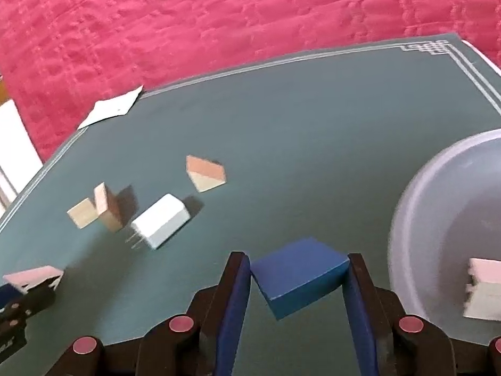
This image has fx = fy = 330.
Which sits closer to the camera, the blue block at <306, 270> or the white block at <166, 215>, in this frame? The blue block.
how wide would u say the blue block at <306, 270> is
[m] 0.030 m.
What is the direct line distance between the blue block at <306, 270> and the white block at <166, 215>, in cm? 19.0 cm.
